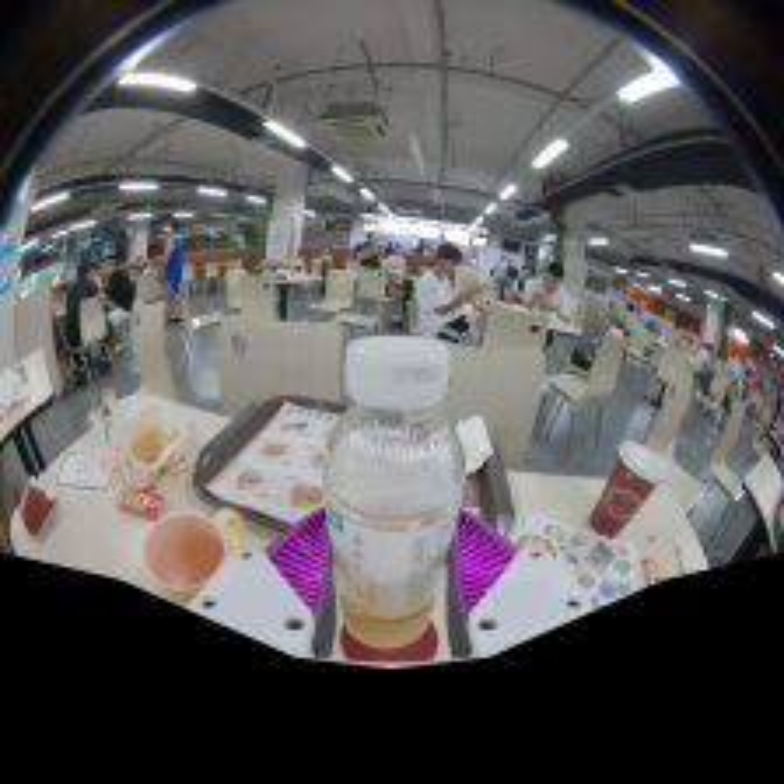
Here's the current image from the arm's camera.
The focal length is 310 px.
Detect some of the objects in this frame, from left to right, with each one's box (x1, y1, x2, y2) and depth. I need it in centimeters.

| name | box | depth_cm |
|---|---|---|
| beige chair | [133, 301, 178, 399] | 94.6 |
| beige chair | [136, 273, 164, 304] | 353.4 |
| pink cup | [144, 511, 245, 592] | 20.2 |
| dark serving tray | [192, 396, 514, 658] | 39.6 |
| colorful printed paper | [206, 402, 340, 525] | 39.7 |
| beige chair | [220, 315, 343, 416] | 73.4 |
| beige chair | [224, 270, 245, 312] | 309.6 |
| beige chair | [242, 273, 280, 322] | 198.5 |
| beige chair | [308, 270, 354, 315] | 347.8 |
| beige chair | [444, 346, 546, 469] | 71.3 |
| white napkin | [455, 416, 494, 472] | 47.6 |
| beige chair | [483, 301, 550, 350] | 160.7 |
| beige chair | [542, 329, 623, 448] | 154.8 |
| red paper cup | [592, 441, 668, 539] | 27.9 |

